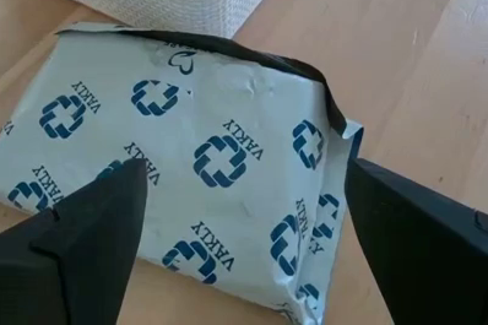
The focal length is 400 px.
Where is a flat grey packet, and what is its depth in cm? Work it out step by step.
Position in the image: (169, 166)
Opposite edges: (143, 258), (226, 40)
Apparent size = sqrt((226 - 143)^2 + (258 - 40)^2) = 233 px
Real size: about 11.7 cm
Distance from the camera = focal length * real size / apparent size = 400 * 11.7 / 233 = 20.1 cm
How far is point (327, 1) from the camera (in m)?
0.297
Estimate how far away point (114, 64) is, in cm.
21.6
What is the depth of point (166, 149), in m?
0.189
